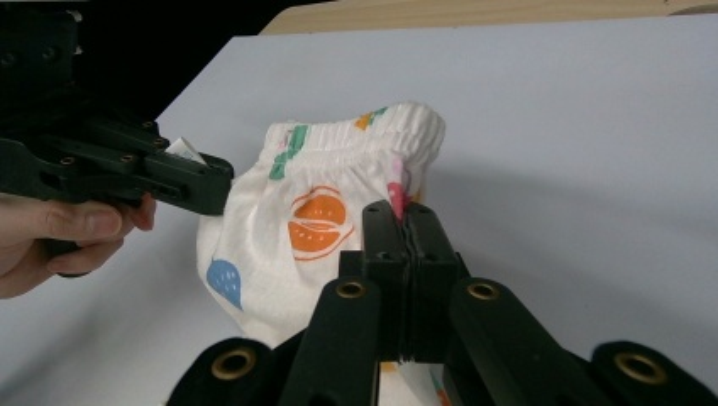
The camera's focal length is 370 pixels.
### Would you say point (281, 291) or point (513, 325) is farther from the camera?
Farther: point (281, 291)

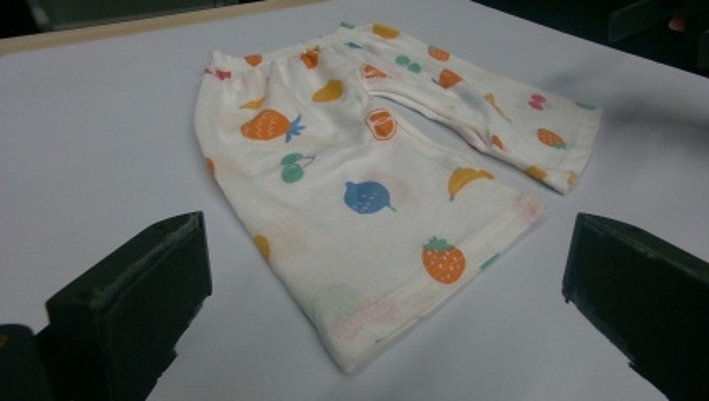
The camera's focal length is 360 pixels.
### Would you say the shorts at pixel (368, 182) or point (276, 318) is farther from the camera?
Farther: the shorts at pixel (368, 182)

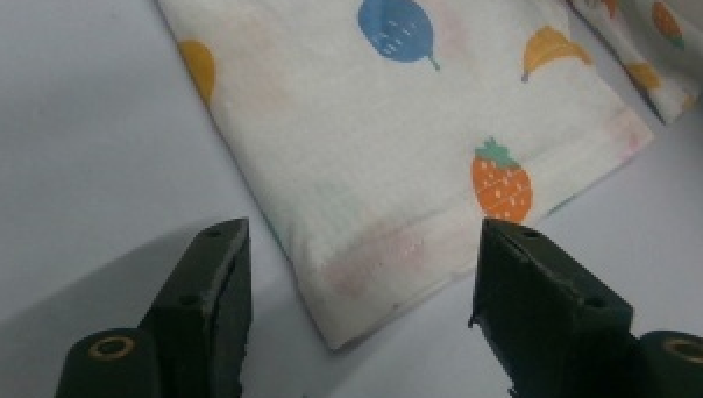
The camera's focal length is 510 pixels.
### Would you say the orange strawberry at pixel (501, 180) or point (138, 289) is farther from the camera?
Farther: the orange strawberry at pixel (501, 180)

